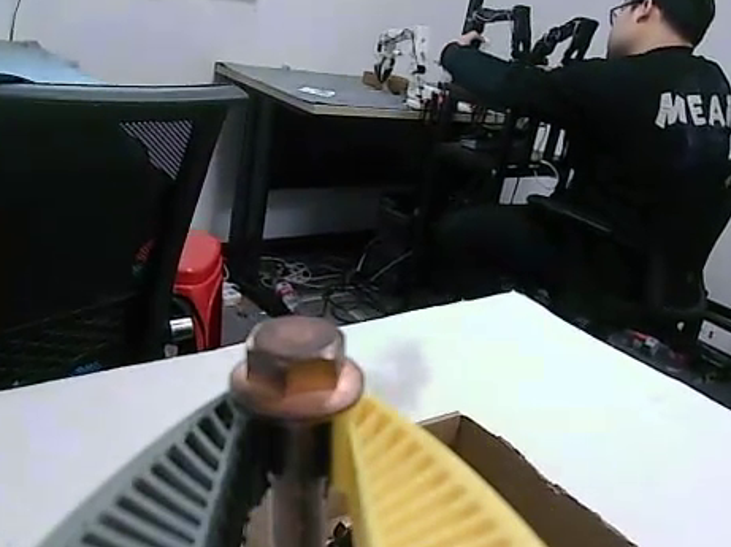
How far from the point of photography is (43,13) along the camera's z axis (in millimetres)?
1872

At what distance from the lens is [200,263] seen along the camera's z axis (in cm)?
151.1

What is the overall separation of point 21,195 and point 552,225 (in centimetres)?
147.2

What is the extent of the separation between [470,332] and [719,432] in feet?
0.713

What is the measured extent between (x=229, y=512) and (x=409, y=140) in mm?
2640

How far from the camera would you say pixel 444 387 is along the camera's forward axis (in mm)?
576

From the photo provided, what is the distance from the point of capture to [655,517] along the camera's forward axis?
464 mm

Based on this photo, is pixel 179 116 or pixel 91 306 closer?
pixel 179 116

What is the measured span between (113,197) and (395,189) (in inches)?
83.92

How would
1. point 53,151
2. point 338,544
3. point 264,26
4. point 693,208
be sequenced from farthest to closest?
point 264,26
point 693,208
point 53,151
point 338,544

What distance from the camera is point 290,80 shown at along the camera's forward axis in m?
2.273

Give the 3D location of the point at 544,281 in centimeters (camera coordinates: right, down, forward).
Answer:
(45.2, 2.0, 183.2)

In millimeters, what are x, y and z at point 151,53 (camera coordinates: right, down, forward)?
(-628, -646, 2090)

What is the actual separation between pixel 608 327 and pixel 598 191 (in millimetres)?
343

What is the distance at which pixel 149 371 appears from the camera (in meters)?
0.522

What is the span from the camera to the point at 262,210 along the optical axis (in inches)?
94.14

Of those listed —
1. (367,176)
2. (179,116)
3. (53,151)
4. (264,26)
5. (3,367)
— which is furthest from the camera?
(367,176)

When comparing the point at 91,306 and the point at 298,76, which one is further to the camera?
the point at 298,76

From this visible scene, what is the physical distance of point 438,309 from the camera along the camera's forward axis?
71.6 cm

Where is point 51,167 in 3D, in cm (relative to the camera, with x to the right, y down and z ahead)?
(-25.2, -8.5, 56.9)

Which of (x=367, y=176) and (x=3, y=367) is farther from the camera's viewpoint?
(x=367, y=176)

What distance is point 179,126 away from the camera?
634mm

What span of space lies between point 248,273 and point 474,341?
6.145 ft
